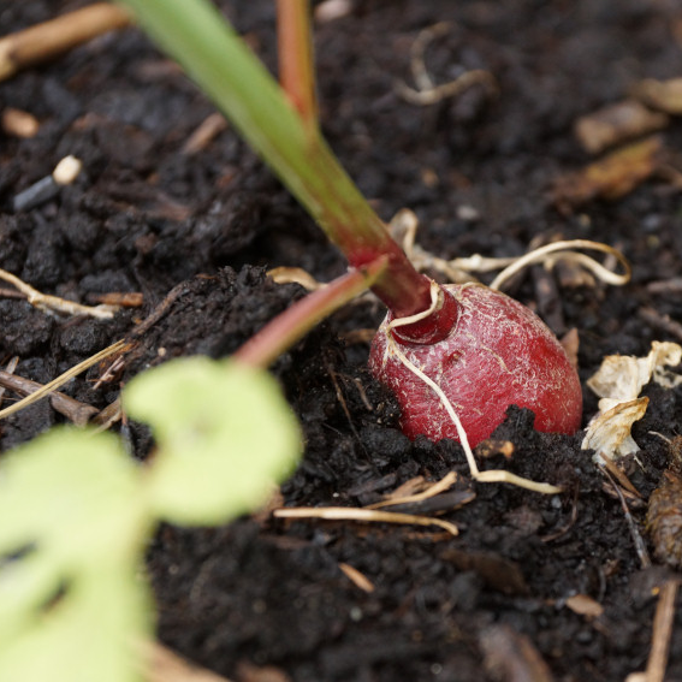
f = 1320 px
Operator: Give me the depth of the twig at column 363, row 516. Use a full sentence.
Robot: Along the camera's viewing axis, the twig at column 363, row 516 is 16.0 cm out.
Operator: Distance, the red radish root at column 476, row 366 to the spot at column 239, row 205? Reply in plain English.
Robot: Straight-line distance, the red radish root at column 476, row 366 to the spot at column 239, row 205: 5.3 cm.
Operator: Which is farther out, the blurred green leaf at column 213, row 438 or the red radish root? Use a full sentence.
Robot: Checking the blurred green leaf at column 213, row 438 against the red radish root, the farther from the camera turns out to be the red radish root.
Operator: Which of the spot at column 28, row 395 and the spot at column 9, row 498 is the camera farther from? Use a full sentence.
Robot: For the spot at column 28, row 395 versus the spot at column 9, row 498, the deeper object is the spot at column 28, row 395.
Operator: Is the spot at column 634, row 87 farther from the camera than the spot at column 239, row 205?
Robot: yes
